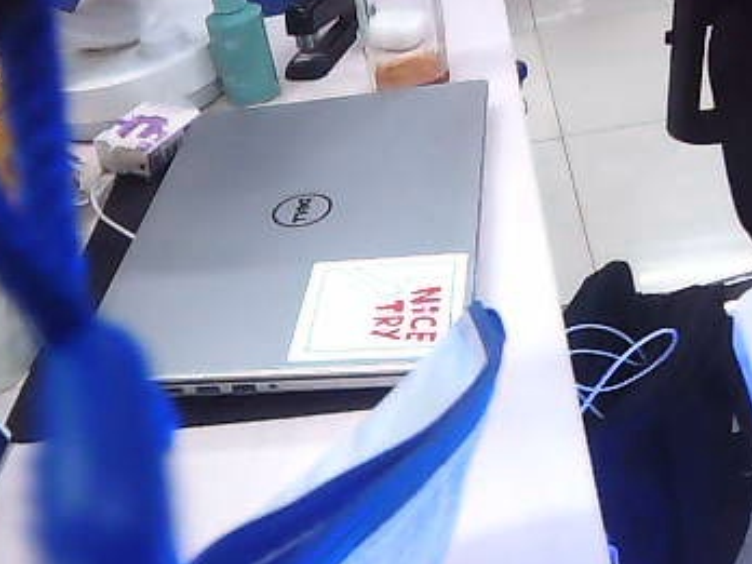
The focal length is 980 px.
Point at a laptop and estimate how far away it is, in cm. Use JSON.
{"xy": [301, 260], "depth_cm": 59.4}
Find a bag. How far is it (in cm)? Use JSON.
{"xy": [664, 400], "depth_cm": 115.0}
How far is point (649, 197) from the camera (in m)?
2.011
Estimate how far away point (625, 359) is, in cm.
119.2
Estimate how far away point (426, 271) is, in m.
0.559
